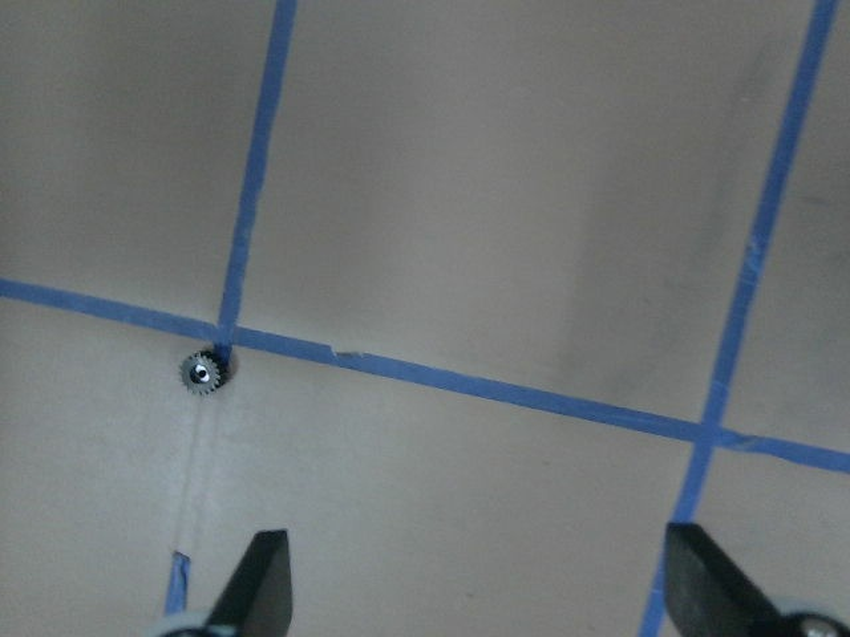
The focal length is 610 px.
the small black toothed bearing gear L/R of the gripper: left
wrist frame vert delta from the gripper axis to the small black toothed bearing gear: up by 0.020 m
